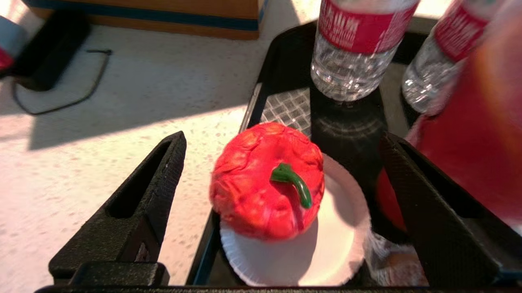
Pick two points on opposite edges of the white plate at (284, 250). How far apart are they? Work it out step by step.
Physical size ~ 10.6 cm
Edge pixels: (242, 279), (364, 198)
Apparent size = sqrt((364 - 242)**2 + (279 - 198)**2) = 146 px
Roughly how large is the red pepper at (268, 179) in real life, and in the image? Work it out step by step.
Physical size ~ 7.0 cm
Edge pixels: (250, 237), (286, 126)
Apparent size = sqrt((286 - 250)**2 + (237 - 126)**2) = 117 px
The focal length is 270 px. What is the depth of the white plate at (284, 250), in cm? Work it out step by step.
Depth = focal length * physical size / apparent size = 270 * 10.6 / 146 = 19.6 cm
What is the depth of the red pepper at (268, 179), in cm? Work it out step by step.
Depth = focal length * physical size / apparent size = 270 * 7.0 / 117 = 16.2 cm
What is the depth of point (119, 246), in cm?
6.6
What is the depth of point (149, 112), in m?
0.270
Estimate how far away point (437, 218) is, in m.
0.081
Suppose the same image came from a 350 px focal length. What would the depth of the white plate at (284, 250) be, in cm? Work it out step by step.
Depth = focal length * physical size / apparent size = 350 * 10.6 / 146 = 25.4 cm
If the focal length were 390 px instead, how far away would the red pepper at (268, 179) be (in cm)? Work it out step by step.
Depth = focal length * physical size / apparent size = 390 * 7.0 / 117 = 23.3 cm
